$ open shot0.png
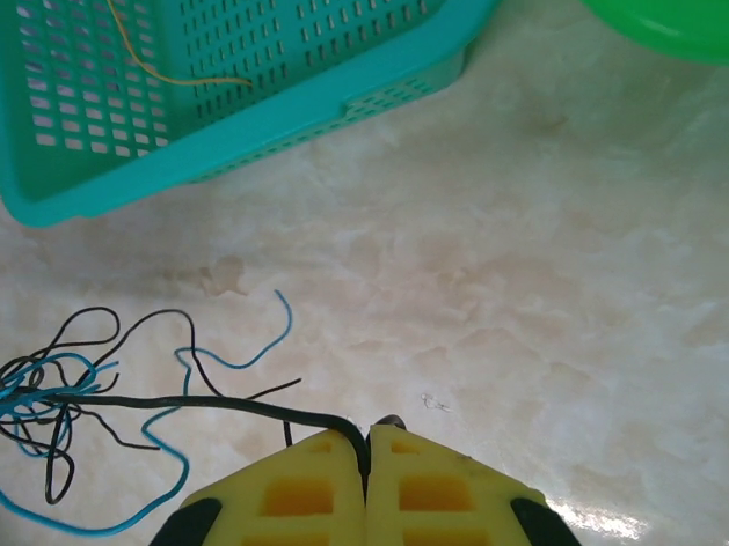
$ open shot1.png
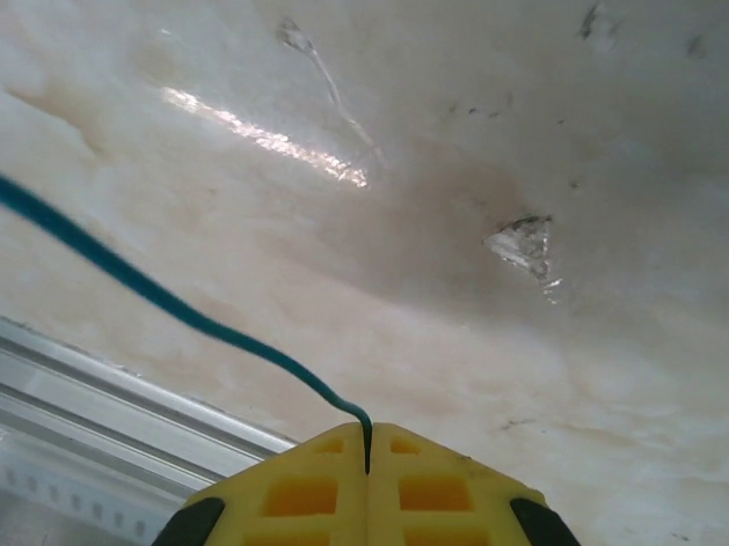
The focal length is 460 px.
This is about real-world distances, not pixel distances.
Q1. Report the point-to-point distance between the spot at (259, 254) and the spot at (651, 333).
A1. 9.8 cm

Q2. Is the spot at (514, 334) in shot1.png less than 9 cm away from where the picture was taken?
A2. nope

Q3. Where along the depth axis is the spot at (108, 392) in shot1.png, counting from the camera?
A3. 16.4 cm

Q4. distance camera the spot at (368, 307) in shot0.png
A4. 26.1 cm

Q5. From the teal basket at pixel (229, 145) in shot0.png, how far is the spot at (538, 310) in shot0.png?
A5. 15.9 cm

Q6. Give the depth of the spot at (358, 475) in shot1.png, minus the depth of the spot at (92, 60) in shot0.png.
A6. -20.6 cm

